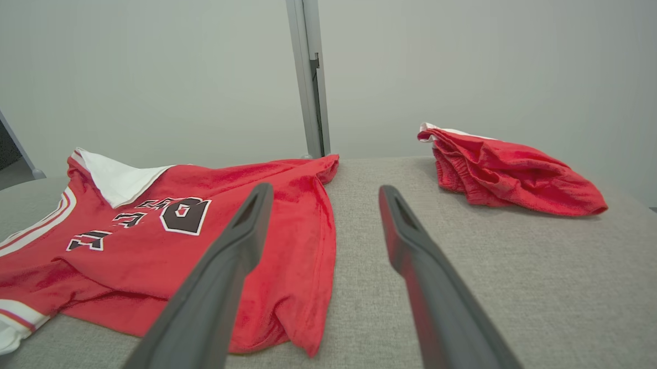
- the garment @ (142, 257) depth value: 23.4 centimetres
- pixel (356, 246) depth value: 25.0 centimetres
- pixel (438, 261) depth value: 7.5 centimetres
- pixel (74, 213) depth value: 32.3 centimetres
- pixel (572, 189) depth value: 25.8 centimetres
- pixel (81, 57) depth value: 65.6 centimetres
